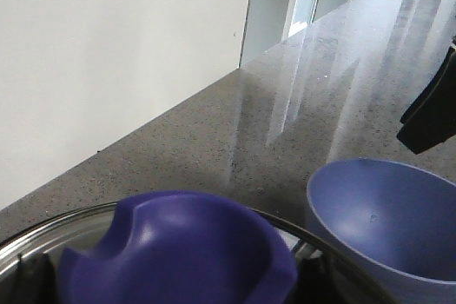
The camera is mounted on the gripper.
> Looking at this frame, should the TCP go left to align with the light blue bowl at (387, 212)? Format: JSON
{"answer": false}
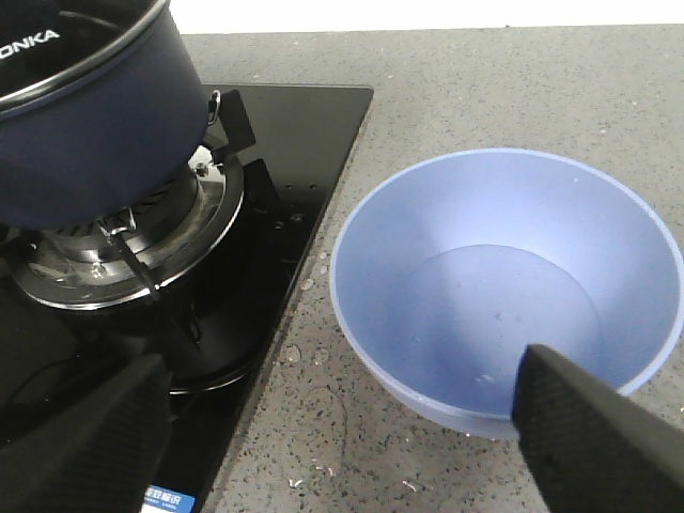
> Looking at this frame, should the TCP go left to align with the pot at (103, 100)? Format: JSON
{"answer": true}
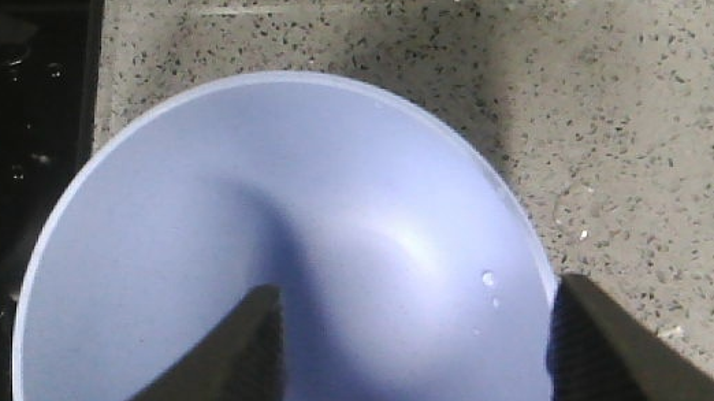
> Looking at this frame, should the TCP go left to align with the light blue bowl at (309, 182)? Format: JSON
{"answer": true}
